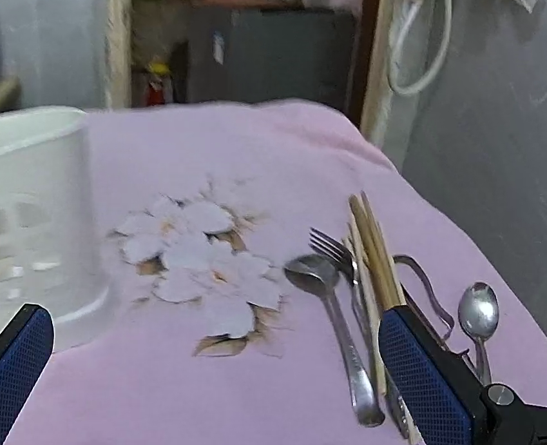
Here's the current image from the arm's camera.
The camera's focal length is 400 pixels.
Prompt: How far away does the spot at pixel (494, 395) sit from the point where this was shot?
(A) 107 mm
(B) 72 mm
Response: (B)

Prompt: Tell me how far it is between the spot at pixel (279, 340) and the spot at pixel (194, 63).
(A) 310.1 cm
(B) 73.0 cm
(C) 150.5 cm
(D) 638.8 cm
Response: (C)

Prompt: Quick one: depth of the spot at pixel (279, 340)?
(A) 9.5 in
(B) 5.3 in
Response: (A)

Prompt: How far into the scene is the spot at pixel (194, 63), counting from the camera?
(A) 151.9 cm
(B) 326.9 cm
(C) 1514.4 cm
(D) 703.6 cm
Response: (A)

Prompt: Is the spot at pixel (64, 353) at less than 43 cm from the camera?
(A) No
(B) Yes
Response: (B)

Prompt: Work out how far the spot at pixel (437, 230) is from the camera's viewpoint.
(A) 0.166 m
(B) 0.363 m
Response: (B)

